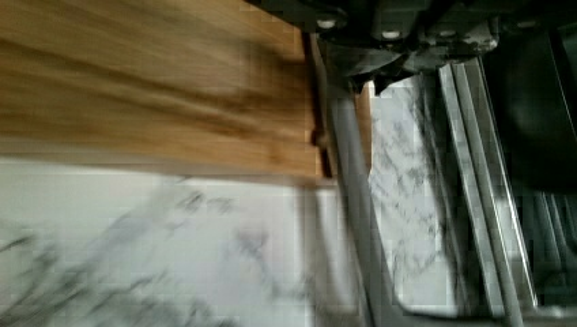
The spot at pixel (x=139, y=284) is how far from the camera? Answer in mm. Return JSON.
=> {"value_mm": 134}
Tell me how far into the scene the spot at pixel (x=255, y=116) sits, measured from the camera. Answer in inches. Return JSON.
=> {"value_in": 6.6}
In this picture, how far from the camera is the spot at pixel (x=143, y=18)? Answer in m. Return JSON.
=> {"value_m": 0.138}
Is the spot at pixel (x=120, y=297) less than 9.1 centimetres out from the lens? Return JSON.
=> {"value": false}
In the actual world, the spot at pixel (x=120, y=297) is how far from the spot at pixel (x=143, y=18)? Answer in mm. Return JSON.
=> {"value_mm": 89}
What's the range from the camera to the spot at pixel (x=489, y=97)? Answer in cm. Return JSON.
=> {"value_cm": 33.7}
